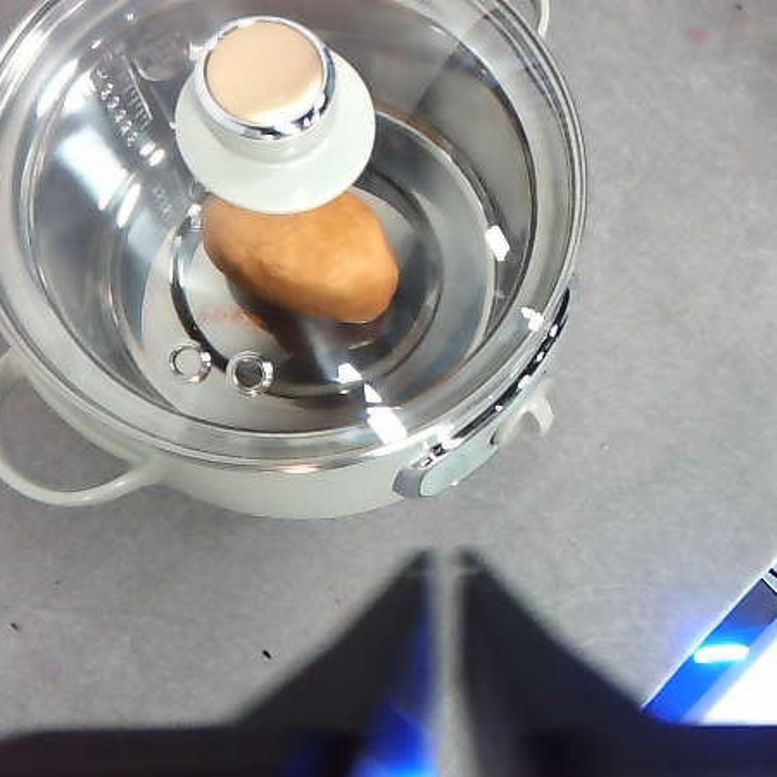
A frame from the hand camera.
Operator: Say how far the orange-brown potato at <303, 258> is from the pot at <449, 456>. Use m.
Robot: 0.109 m
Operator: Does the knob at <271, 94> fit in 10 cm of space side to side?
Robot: Yes
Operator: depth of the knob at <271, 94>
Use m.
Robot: 0.254 m
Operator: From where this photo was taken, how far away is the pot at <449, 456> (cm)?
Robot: 32.2 cm
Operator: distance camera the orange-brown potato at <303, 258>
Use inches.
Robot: 13.5 in
